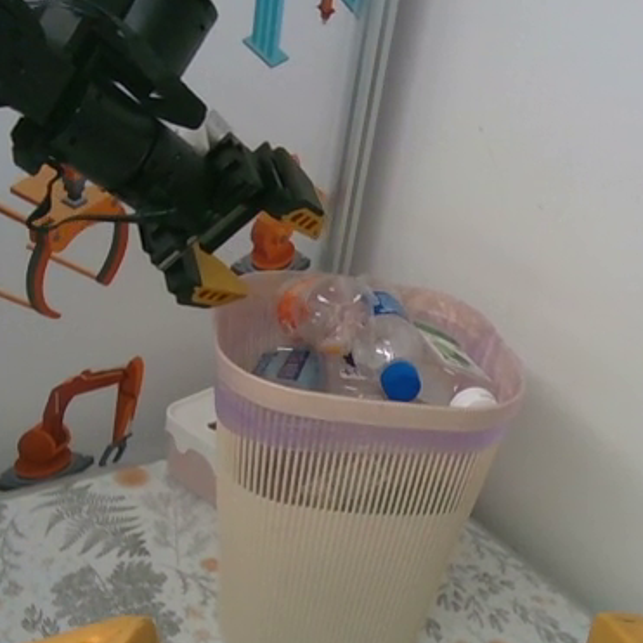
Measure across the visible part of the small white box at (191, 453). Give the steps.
True size ≈ 11.5 cm
Opposite edges: (191, 396), (191, 491)
Size in pixels = 491 − 396 = 95 px
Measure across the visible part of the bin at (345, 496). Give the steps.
True size ≈ 21.7 cm
Opposite edges: (215, 470), (487, 470)
Size in pixels = 487 − 215 = 272 px
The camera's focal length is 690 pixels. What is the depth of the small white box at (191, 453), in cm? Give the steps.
Depth = focal length × true size ÷ size in pixels = 690 × 11.5 ÷ 95 = 83.5 cm
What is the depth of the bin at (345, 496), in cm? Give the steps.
Depth = focal length × true size ÷ size in pixels = 690 × 21.7 ÷ 272 = 55.0 cm
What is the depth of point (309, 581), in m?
0.560
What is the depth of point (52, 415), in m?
0.826
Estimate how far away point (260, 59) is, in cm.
77.7
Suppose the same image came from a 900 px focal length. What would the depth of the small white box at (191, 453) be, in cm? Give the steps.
Depth = focal length × true size ÷ size in pixels = 900 × 11.5 ÷ 95 = 108.9 cm
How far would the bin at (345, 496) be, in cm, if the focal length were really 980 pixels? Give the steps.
Depth = focal length × true size ÷ size in pixels = 980 × 21.7 ÷ 272 = 78.2 cm
